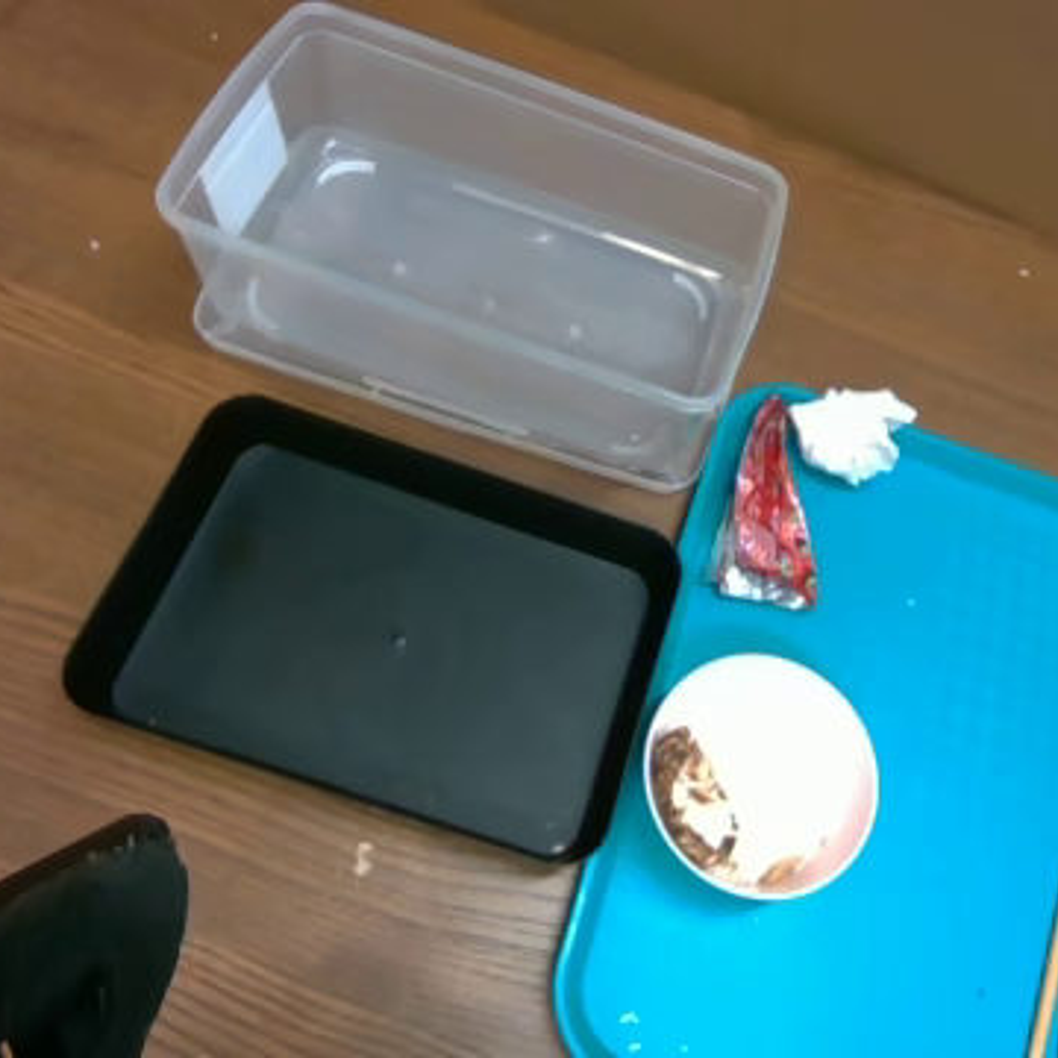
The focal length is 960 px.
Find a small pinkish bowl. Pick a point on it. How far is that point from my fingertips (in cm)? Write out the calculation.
Where the fingertips would meet: at (634, 870), depth ≈ 9.5 cm
Small pinkish bowl: at (747, 700), depth ≈ 51.1 cm
Forward = object depth - fingertip depth = 51.1 - 9.5 = 41.6 cm
Right of the fingertips ≈ 5.7 cm
Down from the fingertips ≈ 5.6 cm
Distance = √(forward² + right² + down²) = √(41.6² + 5.7² + 5.6²) = 42.4 cm
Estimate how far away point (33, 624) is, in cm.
48.6
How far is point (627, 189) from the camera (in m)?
0.613
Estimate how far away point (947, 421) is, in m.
0.649
